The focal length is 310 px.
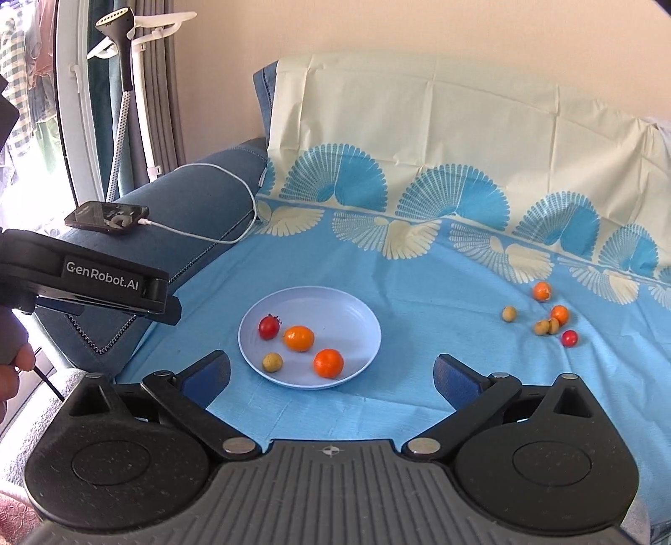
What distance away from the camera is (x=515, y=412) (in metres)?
0.077

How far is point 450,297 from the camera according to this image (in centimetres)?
51.4

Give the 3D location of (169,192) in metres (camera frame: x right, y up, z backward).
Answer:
(-0.298, 0.162, -0.502)

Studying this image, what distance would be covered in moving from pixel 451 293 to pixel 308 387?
0.311m

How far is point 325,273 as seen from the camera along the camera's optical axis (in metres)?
0.558

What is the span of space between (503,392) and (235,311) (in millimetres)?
446

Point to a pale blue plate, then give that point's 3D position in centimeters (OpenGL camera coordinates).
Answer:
(357, 315), at (3.5, -4.9, -46.1)

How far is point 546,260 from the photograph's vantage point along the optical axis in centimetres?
59.8

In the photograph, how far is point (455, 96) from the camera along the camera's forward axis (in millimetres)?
580

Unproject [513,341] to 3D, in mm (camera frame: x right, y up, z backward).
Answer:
(281, -94, -424)

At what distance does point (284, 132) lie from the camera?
2.268 ft

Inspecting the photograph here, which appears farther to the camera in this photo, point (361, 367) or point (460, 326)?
point (460, 326)

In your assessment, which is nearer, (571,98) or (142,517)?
(142,517)

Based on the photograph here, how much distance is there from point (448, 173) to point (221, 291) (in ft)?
1.776

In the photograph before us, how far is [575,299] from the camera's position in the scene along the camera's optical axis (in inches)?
19.44

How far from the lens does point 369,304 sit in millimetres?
500

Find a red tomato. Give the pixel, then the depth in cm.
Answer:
(269,327), 41.9 cm

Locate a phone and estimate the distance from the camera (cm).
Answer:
(107, 217), 38.8 cm

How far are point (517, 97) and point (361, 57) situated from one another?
0.378 metres

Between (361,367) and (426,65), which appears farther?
(426,65)

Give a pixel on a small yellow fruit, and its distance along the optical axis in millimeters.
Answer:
(273, 362), 373 millimeters
